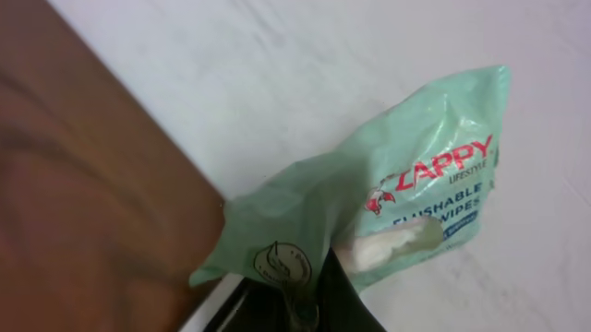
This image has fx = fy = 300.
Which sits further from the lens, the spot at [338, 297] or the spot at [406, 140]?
The spot at [406, 140], by depth.

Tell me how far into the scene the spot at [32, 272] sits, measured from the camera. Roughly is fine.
Estimated at 162 millimetres.

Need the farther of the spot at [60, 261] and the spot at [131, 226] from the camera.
The spot at [131, 226] is more distant.

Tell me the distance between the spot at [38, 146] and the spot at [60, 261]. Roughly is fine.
Close to 78 millimetres.

